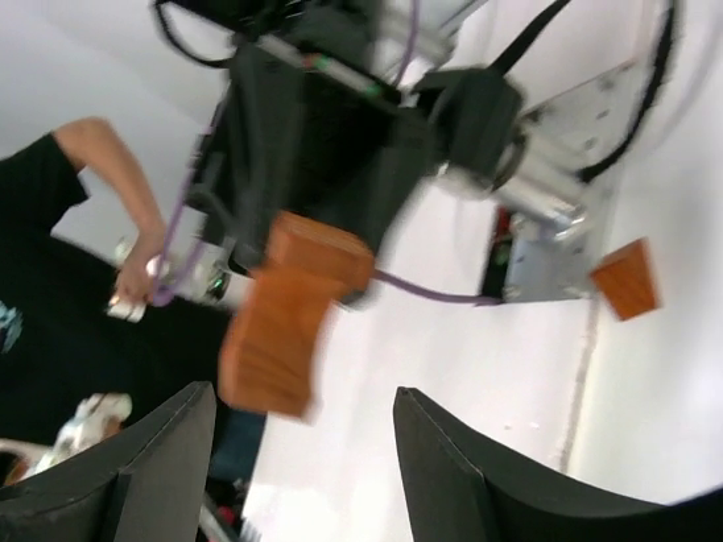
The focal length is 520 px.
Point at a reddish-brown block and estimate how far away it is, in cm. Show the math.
Pixel: (622, 276)
Edge pixels: (615, 252), (645, 312)
Apparent size = √((645 - 615)² + (312 - 252)²) = 67 px
Real size ≈ 4.7 cm
Distance from the camera = focal length × real size / apparent size = 520 × 4.7 / 67 = 36.5 cm
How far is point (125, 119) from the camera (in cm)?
141.8
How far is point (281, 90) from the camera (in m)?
0.171
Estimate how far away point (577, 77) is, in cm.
47.0
